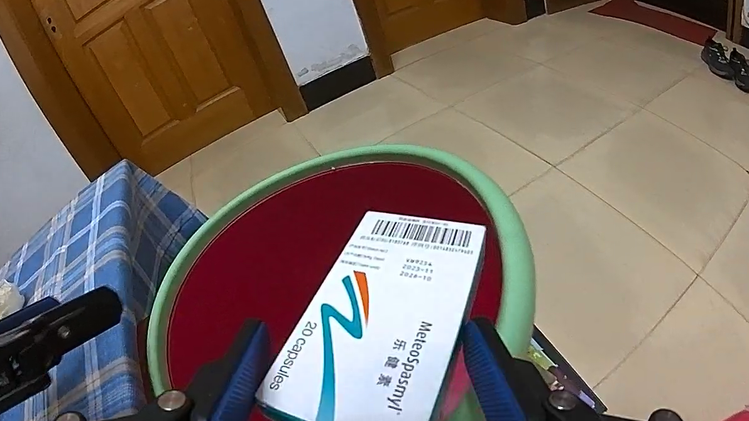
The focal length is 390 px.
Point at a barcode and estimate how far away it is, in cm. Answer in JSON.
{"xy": [452, 236], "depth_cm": 13.2}
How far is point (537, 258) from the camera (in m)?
0.805
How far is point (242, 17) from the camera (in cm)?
135.1
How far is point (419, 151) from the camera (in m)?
0.249
